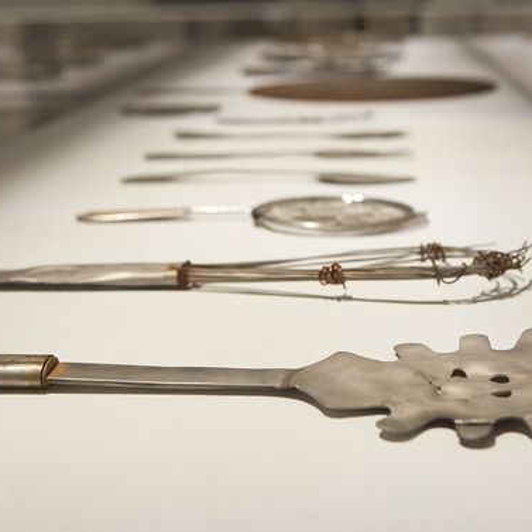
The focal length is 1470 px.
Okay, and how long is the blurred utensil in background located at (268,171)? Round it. 21cm
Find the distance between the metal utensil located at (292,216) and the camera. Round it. 97cm
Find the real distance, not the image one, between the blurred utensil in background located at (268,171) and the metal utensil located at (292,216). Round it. 17cm
